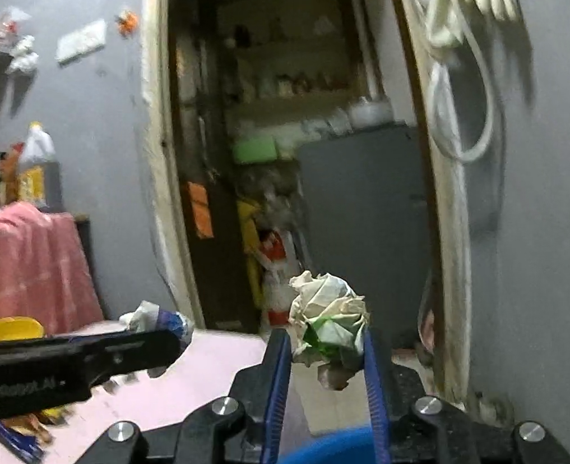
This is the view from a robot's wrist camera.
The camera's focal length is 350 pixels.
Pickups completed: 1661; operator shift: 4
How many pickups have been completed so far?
1661 pickups
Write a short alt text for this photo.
A black gripper holds up a crumpled, pale wad in a cluttered room with grey walls and an open doorway.
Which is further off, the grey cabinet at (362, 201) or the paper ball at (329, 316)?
The grey cabinet
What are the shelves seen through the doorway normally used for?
They are used for storing household items and keeping them off the floor.
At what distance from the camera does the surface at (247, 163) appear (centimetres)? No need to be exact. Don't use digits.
One hundred ninety-one centimetres
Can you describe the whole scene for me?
Two black gripper fingers hold a crumpled wad in front of a pale pink surface with small items scattered on it. Pink fabric hangs on the left, and the walls are grey. Through an open doorway there are shelves of assorted things and a large grey unit.
